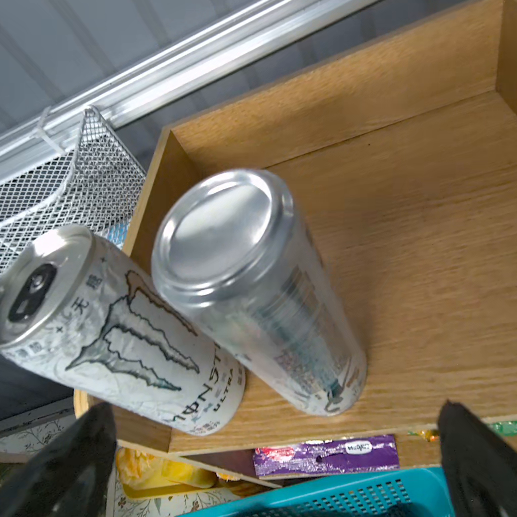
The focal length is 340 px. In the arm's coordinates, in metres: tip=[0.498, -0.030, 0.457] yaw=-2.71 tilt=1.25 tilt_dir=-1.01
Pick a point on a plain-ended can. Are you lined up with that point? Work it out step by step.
Plain-ended can: at (257, 281)
Going straight down, the gripper lands at: (357, 489)
Offset right in the image ≈ 0.000 m
Offset up in the image ≈ 0.034 m
Image right, in the arm's axes = (cos(yaw), sin(yaw)) = (cos(-2.71), sin(-2.71)) = (-0.908, -0.418)
Image up, in the arm's axes = (-sin(yaw), cos(yaw)) = (0.418, -0.908)
Move = offset right × image right + offset up × image up = 0.000 × (-0.908, -0.418) + 0.034 × (0.418, -0.908) = (0.014, -0.031) m
Goal = tip + move = (0.498, -0.030) + (0.014, -0.031) = (0.512, -0.061) m
Length of the move = √(0.014² + (-0.031)²) = 0.034 m
Lined up (within 0.02 m)? 0.034 ≥ 0.02, so no
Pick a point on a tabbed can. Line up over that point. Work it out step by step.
Tabbed can: at (96, 311)
Going straight down, the gripper lands at: (357, 489)
Offset right in the image ≈ -0.070 m
Offset up in the image ≈ 0.041 m
Image right, in the arm's axes = (cos(yaw), sin(yaw)) = (cos(-2.71), sin(-2.71)) = (-0.908, -0.418)
Image up, in the arm's axes = (-sin(yaw), cos(yaw)) = (0.418, -0.908)
Move = offset right × image right + offset up × image up = -0.070 × (-0.908, -0.418) + 0.041 × (0.418, -0.908) = (0.081, -0.008) m
Goal = tip + move = (0.498, -0.030) + (0.081, -0.008) = (0.579, -0.038) m
Length of the move = √(0.081² + (-0.008)²) = 0.081 m
Lined up before the move (within 0.02 m)? 0.081 ≥ 0.02, so no
